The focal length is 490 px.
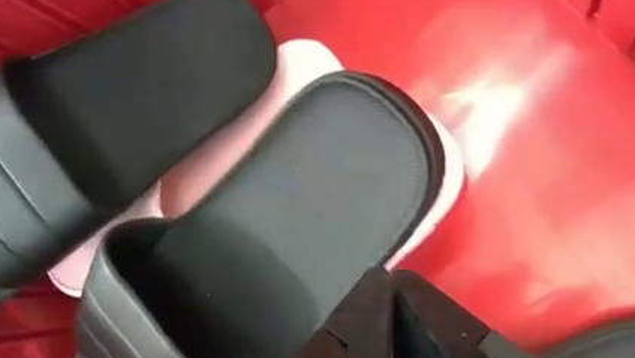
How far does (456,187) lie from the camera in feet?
0.929

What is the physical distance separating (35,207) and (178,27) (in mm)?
129

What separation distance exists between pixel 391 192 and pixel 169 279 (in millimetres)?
120

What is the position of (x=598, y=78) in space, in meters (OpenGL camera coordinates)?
(0.164, 0.059, -0.274)

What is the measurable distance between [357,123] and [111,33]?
0.169 m

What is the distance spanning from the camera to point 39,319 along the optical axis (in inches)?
12.96

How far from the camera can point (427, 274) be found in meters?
0.289

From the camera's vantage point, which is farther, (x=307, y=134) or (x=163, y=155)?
(x=163, y=155)

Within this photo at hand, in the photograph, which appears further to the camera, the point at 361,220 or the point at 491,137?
the point at 491,137

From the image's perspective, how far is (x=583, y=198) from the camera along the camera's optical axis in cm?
26.6

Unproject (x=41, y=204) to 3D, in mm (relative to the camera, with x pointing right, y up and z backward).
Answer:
(-138, -13, -252)

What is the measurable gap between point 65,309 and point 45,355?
0.043 metres

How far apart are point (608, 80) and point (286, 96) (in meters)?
0.192

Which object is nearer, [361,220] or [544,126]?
[361,220]

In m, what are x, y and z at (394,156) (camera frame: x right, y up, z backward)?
(0.033, 0.009, -0.203)

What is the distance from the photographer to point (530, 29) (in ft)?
0.964

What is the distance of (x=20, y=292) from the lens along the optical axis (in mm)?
335

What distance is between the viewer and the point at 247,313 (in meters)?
0.228

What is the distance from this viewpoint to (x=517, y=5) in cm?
29.9

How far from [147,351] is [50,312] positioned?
168 millimetres

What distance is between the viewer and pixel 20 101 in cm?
25.7
